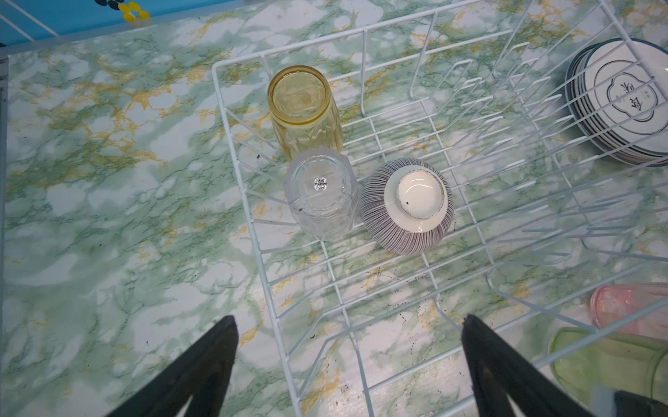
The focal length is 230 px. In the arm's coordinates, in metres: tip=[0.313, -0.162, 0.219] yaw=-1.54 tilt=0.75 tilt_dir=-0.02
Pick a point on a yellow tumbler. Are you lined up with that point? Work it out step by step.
Yellow tumbler: pixel (302, 108)
Where the gripper would land if it went straight down: (337, 286)
Gap right in the picture ~ -0.038 m
Gap up in the picture ~ 0.159 m
Picture right, in the arm's axes = (cos(yaw), sin(yaw)) = (cos(-1.54), sin(-1.54)) = (0.031, -1.000)
Picture up, in the arm's axes = (-sin(yaw), cos(yaw)) = (1.000, 0.031)
Move = gap right * picture right + gap up * picture up = -0.038 * (0.031, -1.000) + 0.159 * (1.000, 0.031) = (0.158, 0.043) m
New position = tip + move = (0.313, -0.162) + (0.158, 0.043) = (0.471, -0.119) m
Length of the move = sqrt(0.158**2 + 0.043**2) = 0.164 m
Lined up (within 0.02 m)? 0.164 >= 0.02, so no
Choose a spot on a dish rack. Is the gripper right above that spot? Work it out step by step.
Dish rack: pixel (379, 285)
Where the gripper would land if it went straight down: (337, 286)
Gap right in the picture ~ 0.054 m
Gap up in the picture ~ -0.001 m
Picture right, in the arm's axes = (cos(yaw), sin(yaw)) = (cos(-1.54), sin(-1.54)) = (0.031, -1.000)
Picture up, in the arm's axes = (-sin(yaw), cos(yaw)) = (1.000, 0.031)
Move = gap right * picture right + gap up * picture up = 0.054 * (0.031, -1.000) + (-0.001) * (1.000, 0.031) = (0.001, -0.054) m
New position = tip + move = (0.313, -0.162) + (0.001, -0.054) = (0.314, -0.216) m
Length of the move = sqrt(0.001**2 + (-0.054)**2) = 0.054 m
Lined up (within 0.02 m)? 0.054 >= 0.02, so no
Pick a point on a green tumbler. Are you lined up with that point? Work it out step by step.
Green tumbler: pixel (607, 360)
Where the gripper would land if it went straight down: (337, 286)
Gap right in the picture ~ 0.249 m
Gap up in the picture ~ -0.059 m
Picture right, in the arm's axes = (cos(yaw), sin(yaw)) = (cos(-1.54), sin(-1.54)) = (0.031, -1.000)
Picture up, in the arm's axes = (-sin(yaw), cos(yaw)) = (1.000, 0.031)
Move = gap right * picture right + gap up * picture up = 0.249 * (0.031, -1.000) + (-0.059) * (1.000, 0.031) = (-0.051, -0.251) m
New position = tip + move = (0.313, -0.162) + (-0.051, -0.251) = (0.262, -0.413) m
Length of the move = sqrt((-0.051)**2 + (-0.251)**2) = 0.256 m
Lined up (within 0.02 m)? 0.256 >= 0.02, so no
